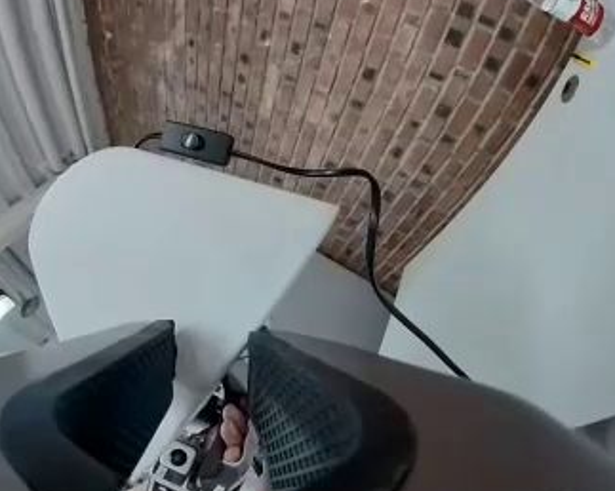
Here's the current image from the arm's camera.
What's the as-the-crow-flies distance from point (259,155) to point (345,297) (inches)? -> 26.6 inches
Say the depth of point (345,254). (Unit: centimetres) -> 132.8 centimetres
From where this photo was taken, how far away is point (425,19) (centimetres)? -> 60.0 centimetres
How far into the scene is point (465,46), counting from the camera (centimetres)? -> 61.7 centimetres
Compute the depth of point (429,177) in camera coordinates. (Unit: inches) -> 36.5 inches
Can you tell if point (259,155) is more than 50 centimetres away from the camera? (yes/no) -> yes
